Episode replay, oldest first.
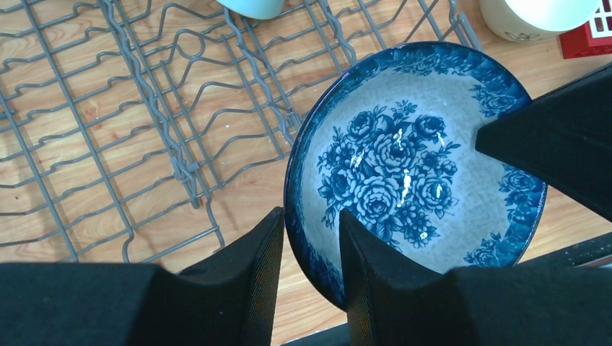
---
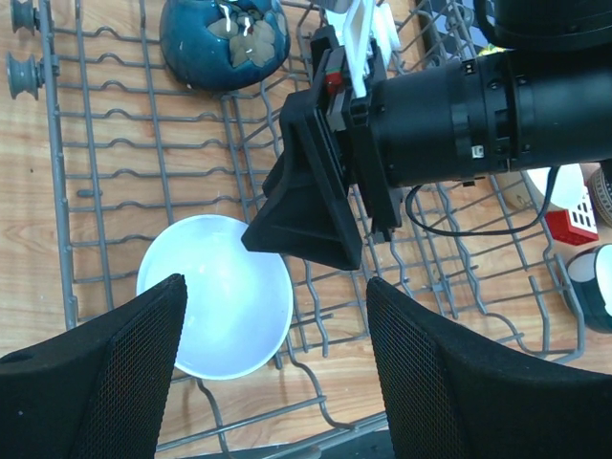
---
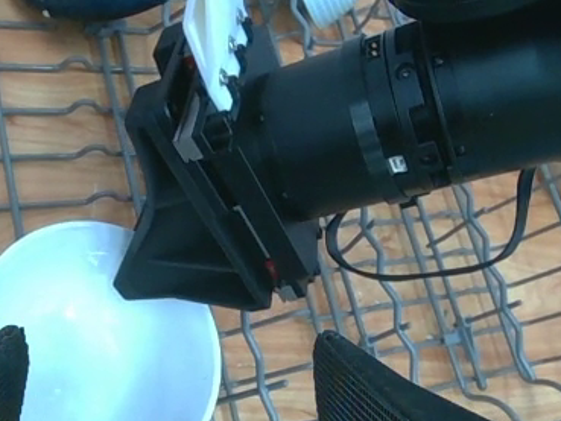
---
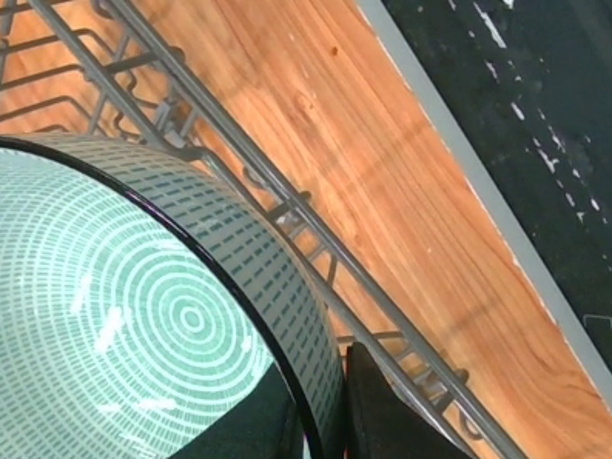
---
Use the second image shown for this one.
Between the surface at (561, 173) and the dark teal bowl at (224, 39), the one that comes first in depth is the dark teal bowl at (224, 39).
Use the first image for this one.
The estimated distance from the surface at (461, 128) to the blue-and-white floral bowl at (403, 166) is 35 millimeters.
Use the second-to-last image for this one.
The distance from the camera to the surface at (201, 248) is 263 millimeters.
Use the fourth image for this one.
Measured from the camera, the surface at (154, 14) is 364 millimeters away.
